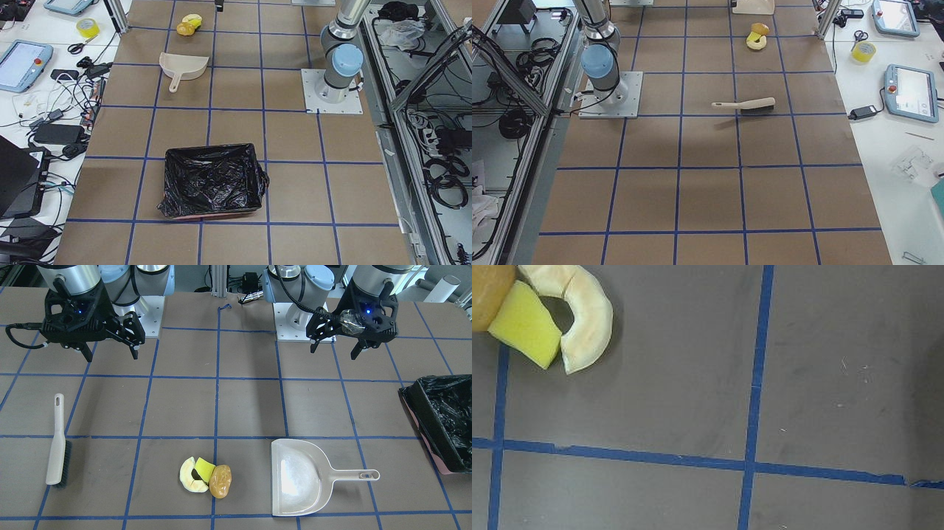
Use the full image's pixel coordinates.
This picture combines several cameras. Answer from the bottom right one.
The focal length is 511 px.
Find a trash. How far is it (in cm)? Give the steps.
Location: (522, 311)
Endpoints: (516, 349), (544, 305)
Apparent span = √((544 - 516)² + (349 - 305)²) = 52 px
Physical span ≈ 4.7 cm
Distance from the camera = focal length × physical span / apparent span = 511 × 4.7 / 52 = 46.2 cm
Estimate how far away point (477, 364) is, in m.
0.488
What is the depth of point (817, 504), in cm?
49.8
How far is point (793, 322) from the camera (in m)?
0.482
